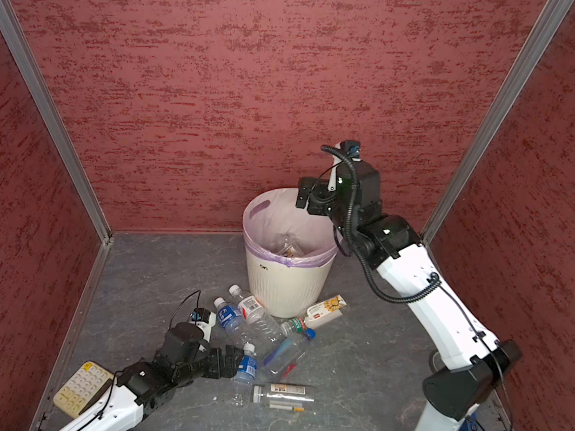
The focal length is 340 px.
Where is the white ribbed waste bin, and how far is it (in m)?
(291, 292), 0.902 m
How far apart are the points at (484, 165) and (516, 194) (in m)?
0.155
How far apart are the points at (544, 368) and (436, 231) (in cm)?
57.4
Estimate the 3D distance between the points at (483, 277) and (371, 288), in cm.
69.1
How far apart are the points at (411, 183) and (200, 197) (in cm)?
69.3
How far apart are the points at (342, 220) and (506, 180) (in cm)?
63.4
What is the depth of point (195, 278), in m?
1.113
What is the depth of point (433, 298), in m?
0.480
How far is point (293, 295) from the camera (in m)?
0.911
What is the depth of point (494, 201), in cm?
93.3
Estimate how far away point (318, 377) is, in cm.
90.4
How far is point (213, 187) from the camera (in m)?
1.111
